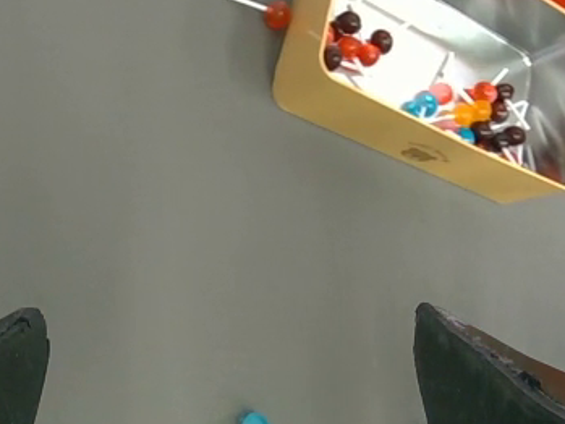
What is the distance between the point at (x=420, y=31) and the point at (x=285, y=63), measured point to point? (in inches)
4.7
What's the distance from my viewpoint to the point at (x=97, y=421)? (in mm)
285
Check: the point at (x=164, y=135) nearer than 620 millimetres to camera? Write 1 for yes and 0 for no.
1
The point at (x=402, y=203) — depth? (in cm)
39.6
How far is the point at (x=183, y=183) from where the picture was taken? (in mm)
327
